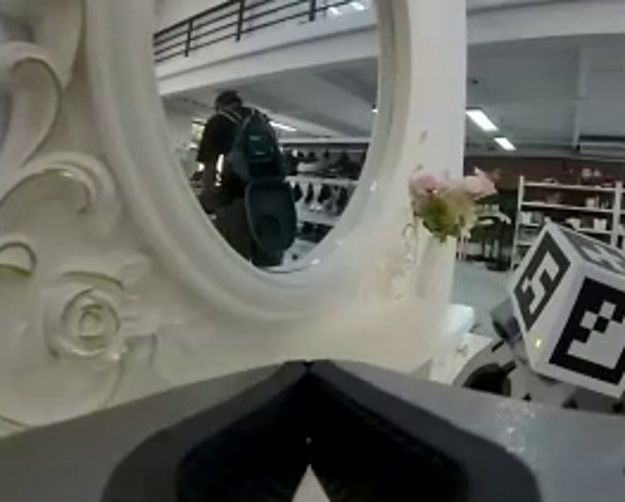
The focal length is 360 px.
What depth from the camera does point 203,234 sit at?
0.28 m

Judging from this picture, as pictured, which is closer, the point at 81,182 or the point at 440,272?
the point at 81,182

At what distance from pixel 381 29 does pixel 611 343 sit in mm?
577

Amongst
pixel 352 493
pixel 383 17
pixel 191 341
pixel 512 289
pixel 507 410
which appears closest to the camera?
pixel 507 410

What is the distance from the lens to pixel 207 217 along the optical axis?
289 mm

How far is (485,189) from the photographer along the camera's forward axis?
0.65 metres

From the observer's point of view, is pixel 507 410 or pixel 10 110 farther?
pixel 10 110

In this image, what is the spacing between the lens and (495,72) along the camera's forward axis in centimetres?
331.7

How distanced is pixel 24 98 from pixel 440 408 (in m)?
0.25

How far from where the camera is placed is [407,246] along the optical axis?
0.65 metres

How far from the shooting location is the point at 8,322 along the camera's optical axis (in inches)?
7.19

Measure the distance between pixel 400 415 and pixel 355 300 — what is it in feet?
1.52

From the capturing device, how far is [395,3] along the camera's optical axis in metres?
0.51

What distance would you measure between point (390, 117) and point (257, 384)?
0.56 meters

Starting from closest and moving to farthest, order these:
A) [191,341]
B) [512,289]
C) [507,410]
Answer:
[507,410] < [512,289] < [191,341]

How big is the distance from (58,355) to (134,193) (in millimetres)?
119

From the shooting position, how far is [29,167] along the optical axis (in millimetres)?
176

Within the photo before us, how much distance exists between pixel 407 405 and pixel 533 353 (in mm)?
151

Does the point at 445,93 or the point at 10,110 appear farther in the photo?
the point at 445,93

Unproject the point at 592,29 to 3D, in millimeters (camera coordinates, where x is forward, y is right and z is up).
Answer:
(1929, 2091, 1521)

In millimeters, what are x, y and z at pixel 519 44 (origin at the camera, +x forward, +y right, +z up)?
(2436, 1750, 1653)

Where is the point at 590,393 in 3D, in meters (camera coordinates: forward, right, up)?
(0.182, 0.163, -0.090)

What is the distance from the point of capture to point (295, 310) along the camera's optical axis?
1.329 feet
